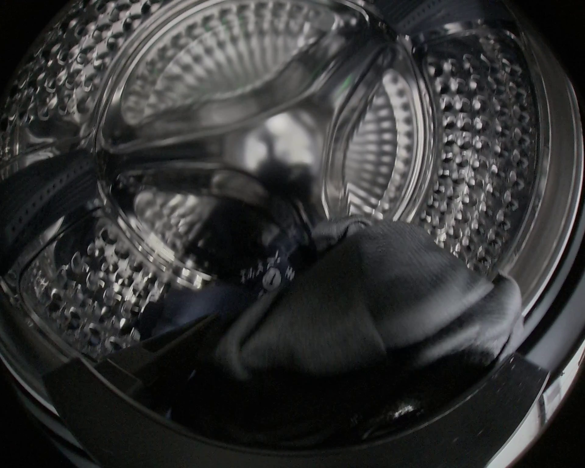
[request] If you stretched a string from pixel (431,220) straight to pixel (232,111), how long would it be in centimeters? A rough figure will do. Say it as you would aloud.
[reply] thirty-three centimetres
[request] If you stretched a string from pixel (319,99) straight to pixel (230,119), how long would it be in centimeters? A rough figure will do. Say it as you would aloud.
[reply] nine centimetres
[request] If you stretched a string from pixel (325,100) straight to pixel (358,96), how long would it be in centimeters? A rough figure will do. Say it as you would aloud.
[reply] four centimetres
